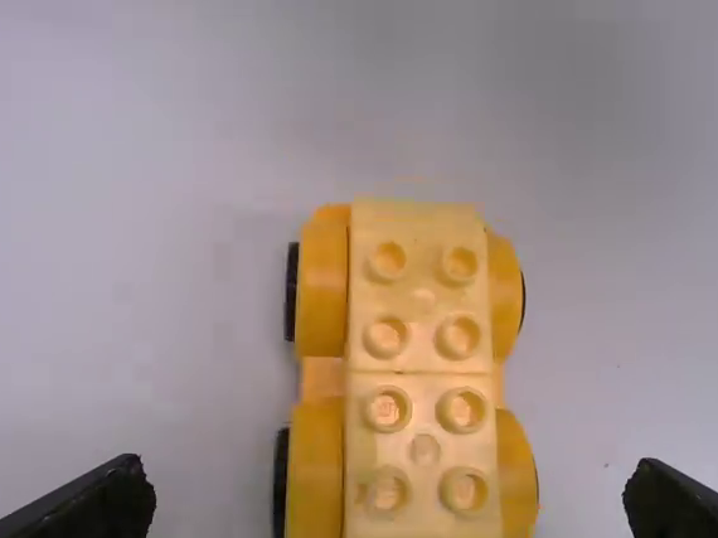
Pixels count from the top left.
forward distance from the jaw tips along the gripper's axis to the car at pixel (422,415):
0.011 m
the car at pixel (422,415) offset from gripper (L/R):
right 0.007 m
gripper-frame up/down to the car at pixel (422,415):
up 0.009 m
